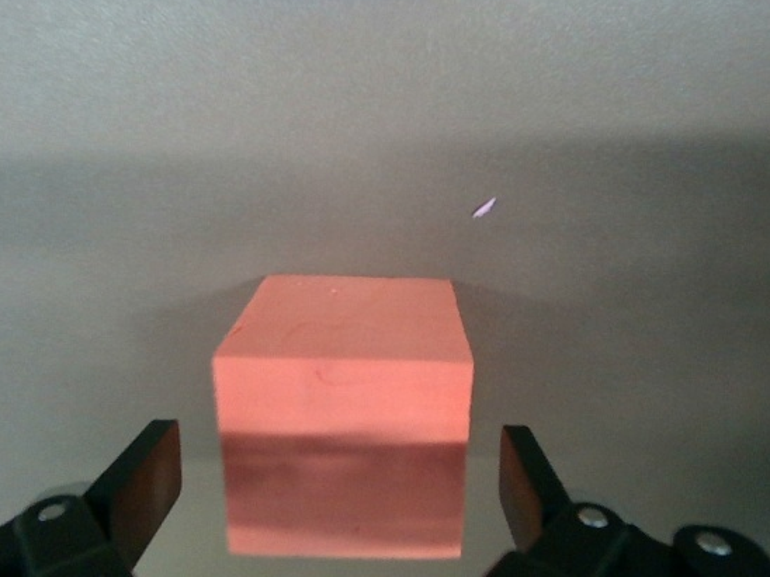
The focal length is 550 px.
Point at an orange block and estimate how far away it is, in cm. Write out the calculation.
Pixel: (344, 374)
Edges: (218, 413), (468, 419)
Size in pixels = sqrt((468 - 218)^2 + (419 - 413)^2) = 250 px
Real size ≈ 5.9 cm
Depth = focal length * real size / size in pixels = 550 * 5.9 / 250 = 13.0 cm
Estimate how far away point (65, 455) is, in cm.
20.6
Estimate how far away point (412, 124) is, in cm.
16.8
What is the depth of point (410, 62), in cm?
16.3
